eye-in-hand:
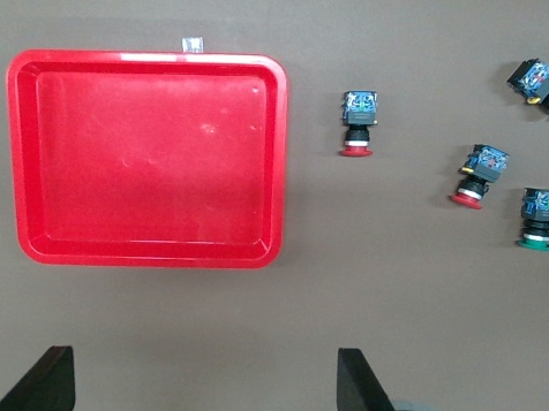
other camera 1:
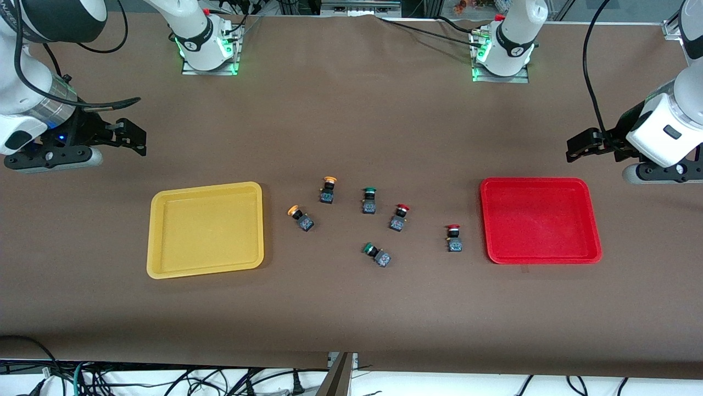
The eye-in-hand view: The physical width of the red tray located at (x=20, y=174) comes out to 33.1 centimetres.
